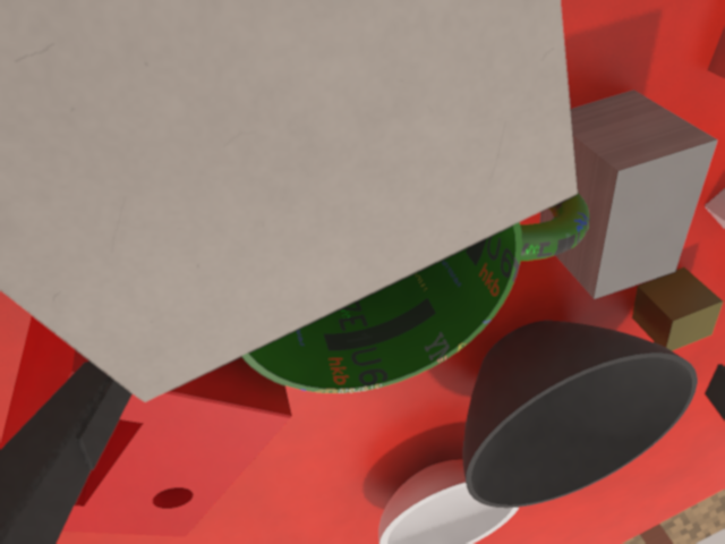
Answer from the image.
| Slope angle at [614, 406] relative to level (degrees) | 59° |
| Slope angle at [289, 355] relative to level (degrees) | 89° |
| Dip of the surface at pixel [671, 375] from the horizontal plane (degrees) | 67° |
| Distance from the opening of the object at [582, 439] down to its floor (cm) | 5 centimetres |
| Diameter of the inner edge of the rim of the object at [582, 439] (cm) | 11 centimetres |
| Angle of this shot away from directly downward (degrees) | 43° |
